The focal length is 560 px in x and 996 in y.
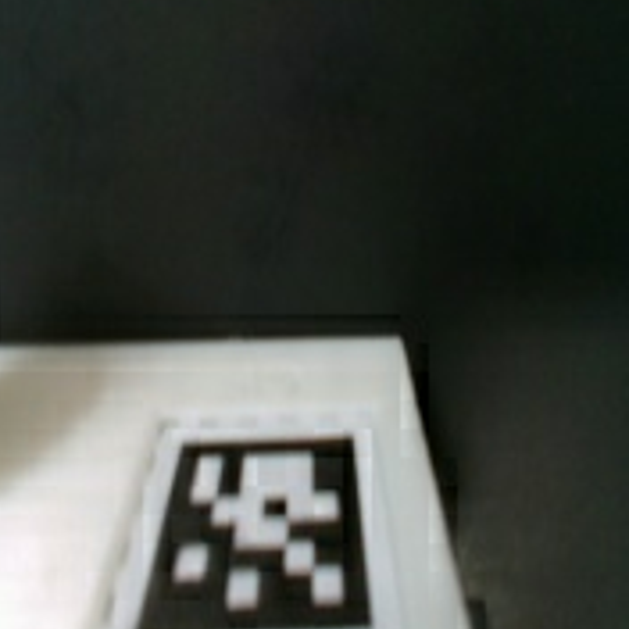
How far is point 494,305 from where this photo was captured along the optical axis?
0.08 metres

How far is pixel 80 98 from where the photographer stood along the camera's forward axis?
0.246 ft

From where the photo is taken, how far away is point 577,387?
0.08 m

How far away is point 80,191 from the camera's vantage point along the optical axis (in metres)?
0.08

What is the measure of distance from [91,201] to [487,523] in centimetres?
6.5

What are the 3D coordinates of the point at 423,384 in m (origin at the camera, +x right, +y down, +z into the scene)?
(0.016, 0.006, 0.083)

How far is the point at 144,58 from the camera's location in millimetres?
74

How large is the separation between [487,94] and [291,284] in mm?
30

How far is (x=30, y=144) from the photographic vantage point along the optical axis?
0.250ft

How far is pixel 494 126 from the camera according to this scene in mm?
75

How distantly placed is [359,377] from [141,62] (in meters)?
0.04

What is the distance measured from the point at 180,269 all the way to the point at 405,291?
0.105 feet

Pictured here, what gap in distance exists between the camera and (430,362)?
0.08 metres

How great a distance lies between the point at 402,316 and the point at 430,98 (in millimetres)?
18

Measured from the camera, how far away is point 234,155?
3.00 inches

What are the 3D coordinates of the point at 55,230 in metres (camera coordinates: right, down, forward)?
(-0.036, -0.007, 0.079)

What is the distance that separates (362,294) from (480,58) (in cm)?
2.3

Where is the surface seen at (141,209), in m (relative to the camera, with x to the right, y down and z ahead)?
(-0.024, -0.008, 0.078)
